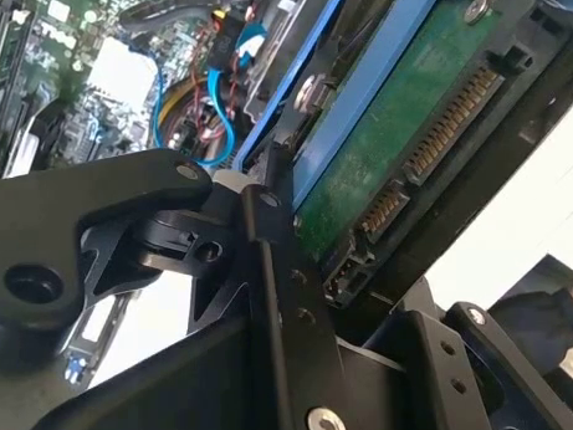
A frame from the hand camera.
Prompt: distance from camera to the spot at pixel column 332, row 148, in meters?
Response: 0.130 meters.

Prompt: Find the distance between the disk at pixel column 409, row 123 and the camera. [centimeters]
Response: 10.5 centimeters.

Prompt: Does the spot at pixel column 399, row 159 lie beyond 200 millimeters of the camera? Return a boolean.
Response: False

